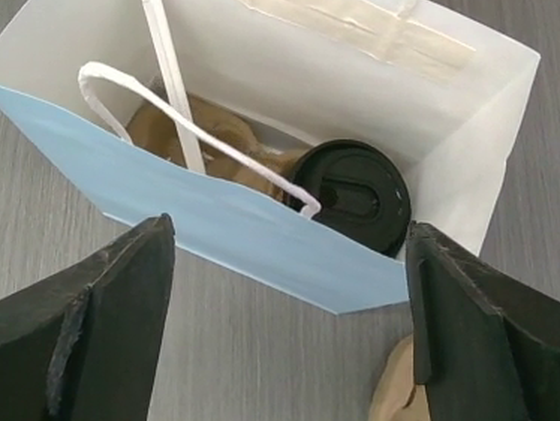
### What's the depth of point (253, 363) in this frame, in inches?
18.8 inches

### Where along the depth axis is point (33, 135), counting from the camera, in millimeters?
284 millimeters

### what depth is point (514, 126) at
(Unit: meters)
0.249 meters

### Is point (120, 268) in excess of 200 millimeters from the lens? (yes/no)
no

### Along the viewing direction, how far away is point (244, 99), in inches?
17.1 inches

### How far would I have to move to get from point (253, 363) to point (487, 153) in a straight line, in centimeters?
28.0 centimeters

